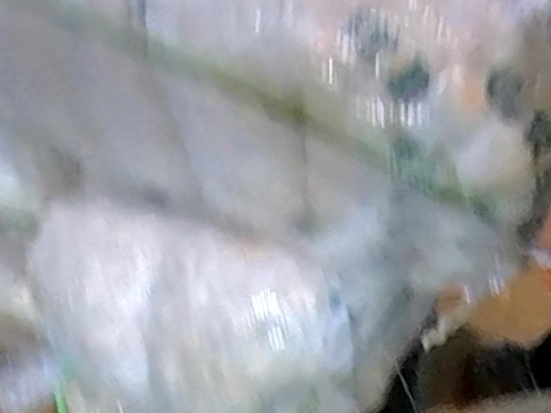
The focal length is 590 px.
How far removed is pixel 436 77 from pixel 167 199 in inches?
8.44

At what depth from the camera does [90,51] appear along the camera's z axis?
36.6 cm

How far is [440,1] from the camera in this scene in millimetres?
332

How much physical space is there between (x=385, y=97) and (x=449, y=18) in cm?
6.5

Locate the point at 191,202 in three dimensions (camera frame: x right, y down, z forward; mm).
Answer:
(-59, -2, 424)

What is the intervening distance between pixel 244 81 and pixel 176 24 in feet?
0.16

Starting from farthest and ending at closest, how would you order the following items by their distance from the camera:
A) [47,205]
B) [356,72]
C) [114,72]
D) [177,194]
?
[47,205], [177,194], [114,72], [356,72]

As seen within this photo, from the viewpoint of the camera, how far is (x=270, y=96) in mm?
329

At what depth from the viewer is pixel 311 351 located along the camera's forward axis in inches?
15.89

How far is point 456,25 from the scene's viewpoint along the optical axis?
1.083 ft

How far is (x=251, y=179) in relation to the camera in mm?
377

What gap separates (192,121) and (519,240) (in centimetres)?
21.8

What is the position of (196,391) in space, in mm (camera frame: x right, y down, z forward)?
(-54, 129, 406)

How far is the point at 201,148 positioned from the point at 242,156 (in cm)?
2.9

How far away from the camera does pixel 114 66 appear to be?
36.4 centimetres

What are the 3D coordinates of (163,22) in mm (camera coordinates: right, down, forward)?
(-59, -98, 330)

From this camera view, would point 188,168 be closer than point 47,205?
Yes

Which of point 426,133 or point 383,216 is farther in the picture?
point 383,216

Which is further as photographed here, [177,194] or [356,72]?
[177,194]

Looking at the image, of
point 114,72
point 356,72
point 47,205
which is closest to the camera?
point 356,72

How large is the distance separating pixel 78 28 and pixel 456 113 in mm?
221

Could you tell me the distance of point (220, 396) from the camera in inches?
15.82

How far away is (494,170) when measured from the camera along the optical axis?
0.33m
